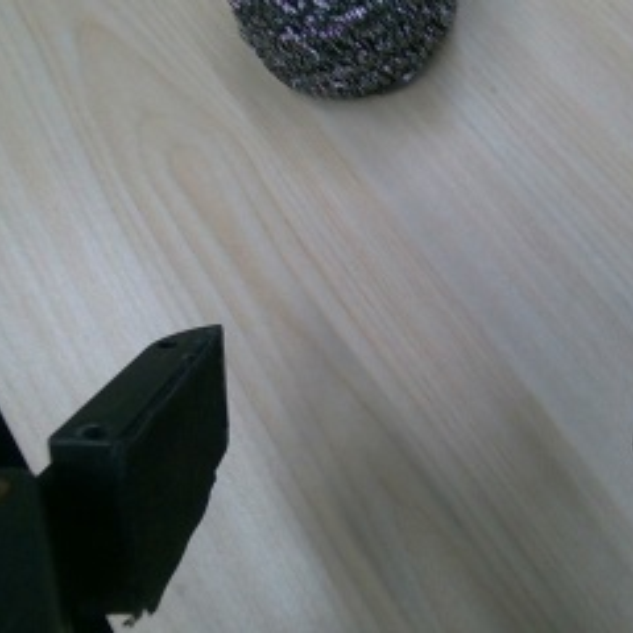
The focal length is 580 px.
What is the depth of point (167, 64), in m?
0.16
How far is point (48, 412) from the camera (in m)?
0.14
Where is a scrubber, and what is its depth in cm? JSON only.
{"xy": [344, 40], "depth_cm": 12.9}
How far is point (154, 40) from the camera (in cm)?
16.1
